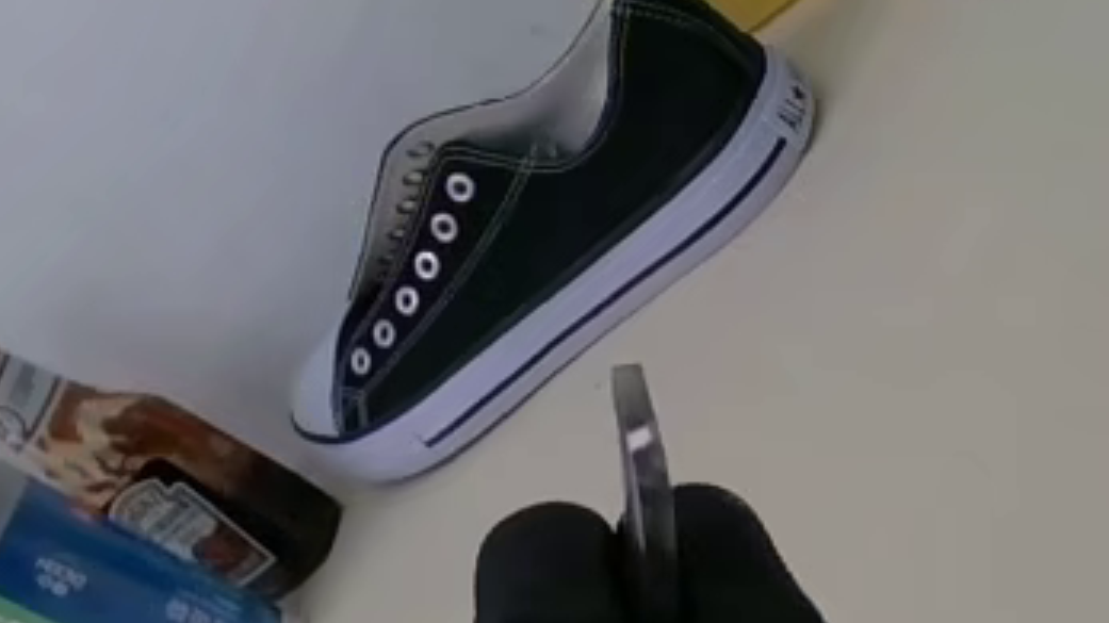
Q1. Before I do anything, I need to know how wide the black shoe located at (554, 218) is. Roughly is fine.
A1. 0.10 m

Q2. which is nearer, the thin handle located at (634, 455) or the black shoe located at (554, 218)
A2. the thin handle

